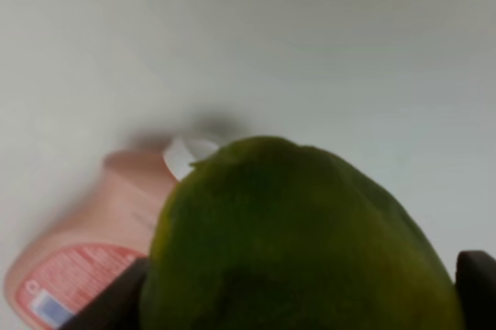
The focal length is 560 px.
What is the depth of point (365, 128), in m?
0.266
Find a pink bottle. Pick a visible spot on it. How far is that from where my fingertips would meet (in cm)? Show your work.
Where the fingertips would meet: pixel (306, 279), depth ≈ 12.0 cm
Pink bottle: pixel (87, 240), depth ≈ 24.1 cm
Ahead = object depth - fingertip depth = 24.1 - 12.0 = 12.1 cm
Right of the fingertips ≈ -9.2 cm
Down from the fingertips ≈ 1.3 cm
Straight-line distance = √(ahead² + right² + down²) = √(12.1² + (-9.2)² + 1.3²) = 15.3 cm
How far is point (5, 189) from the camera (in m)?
0.262
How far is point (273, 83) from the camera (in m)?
0.256
